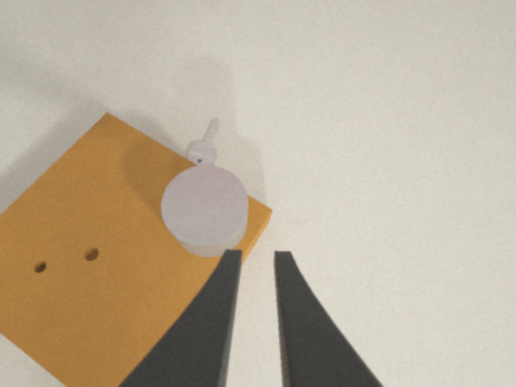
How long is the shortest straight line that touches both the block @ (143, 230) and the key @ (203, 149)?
8 mm.
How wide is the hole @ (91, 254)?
9 mm.
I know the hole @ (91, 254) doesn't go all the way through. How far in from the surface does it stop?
6 mm.
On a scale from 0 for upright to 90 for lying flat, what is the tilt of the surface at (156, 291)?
90°.
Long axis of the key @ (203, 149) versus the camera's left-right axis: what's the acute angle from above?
73°.
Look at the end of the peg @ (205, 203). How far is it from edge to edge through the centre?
51 mm.
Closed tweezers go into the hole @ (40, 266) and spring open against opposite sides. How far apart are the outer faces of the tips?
7 mm.
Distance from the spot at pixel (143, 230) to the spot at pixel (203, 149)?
92 mm.
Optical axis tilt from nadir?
23°.
